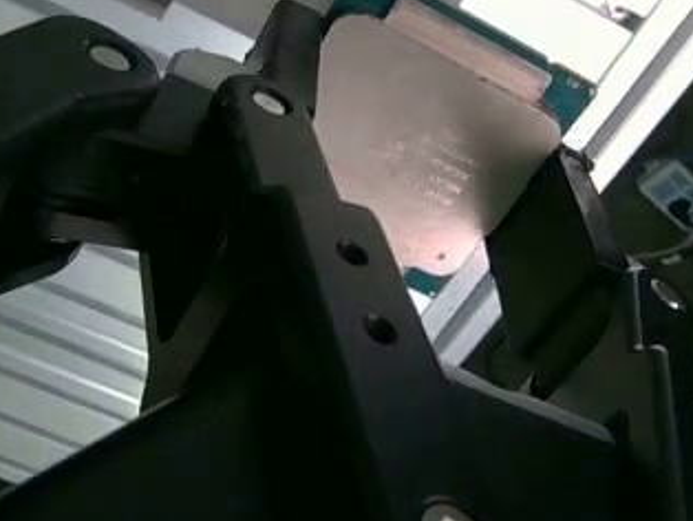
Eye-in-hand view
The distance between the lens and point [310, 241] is 8.4 cm.
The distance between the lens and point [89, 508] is 6.3 cm.
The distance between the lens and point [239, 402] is 7.7 cm.
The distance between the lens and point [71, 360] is 52.0 cm.
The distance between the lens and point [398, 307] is 8.3 cm.
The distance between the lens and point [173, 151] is 10.2 cm.
